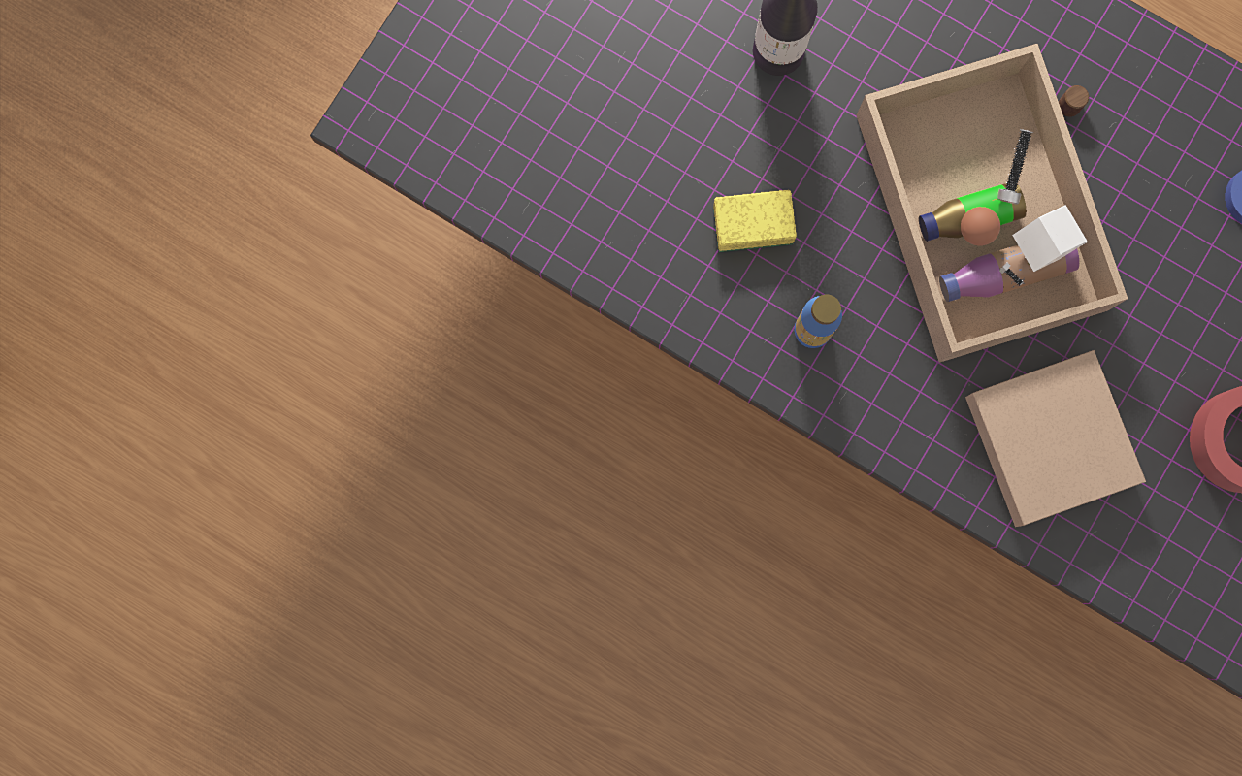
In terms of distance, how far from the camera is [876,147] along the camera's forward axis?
1.806m

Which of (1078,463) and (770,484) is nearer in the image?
(1078,463)

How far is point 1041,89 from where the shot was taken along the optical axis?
70.75 inches

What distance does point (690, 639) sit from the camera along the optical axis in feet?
7.847

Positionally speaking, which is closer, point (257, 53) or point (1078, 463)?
point (1078, 463)

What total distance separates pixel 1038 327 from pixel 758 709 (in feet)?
2.802

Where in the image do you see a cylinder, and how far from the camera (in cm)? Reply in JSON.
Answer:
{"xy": [1073, 100], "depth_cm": 182.2}

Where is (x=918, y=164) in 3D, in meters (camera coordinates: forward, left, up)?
(1.847, -0.339, 0.255)

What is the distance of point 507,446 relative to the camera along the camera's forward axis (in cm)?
243.2

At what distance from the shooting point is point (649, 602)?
7.872ft

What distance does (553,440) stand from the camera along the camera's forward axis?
2.432 m

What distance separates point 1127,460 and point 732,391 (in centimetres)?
43.9

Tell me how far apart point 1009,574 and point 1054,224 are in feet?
2.666

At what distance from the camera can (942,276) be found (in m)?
1.798

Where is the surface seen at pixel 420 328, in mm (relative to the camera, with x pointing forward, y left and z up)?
(2456, 304, 91)

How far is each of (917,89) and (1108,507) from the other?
51.0 cm

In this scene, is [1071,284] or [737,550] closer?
[1071,284]

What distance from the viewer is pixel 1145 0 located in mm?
2511
